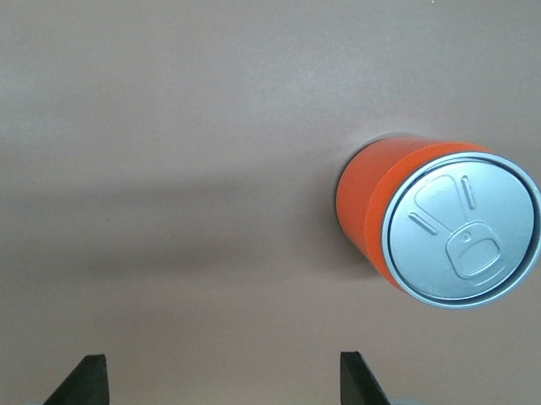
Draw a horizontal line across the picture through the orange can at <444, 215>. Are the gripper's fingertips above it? no
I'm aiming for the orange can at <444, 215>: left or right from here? right
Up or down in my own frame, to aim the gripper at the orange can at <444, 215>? up
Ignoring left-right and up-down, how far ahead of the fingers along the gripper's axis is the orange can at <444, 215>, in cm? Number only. 23.3
